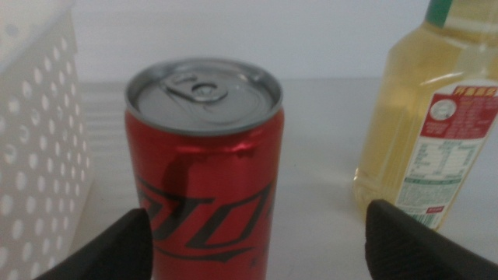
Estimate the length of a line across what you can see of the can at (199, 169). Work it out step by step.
True span ≈ 5.5 cm
Opposite edges: (134, 169), (278, 169)
Span in the image = 278 − 134 = 144 px
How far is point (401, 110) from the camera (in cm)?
21.0
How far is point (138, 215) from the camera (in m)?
0.11
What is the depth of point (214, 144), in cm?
11.3
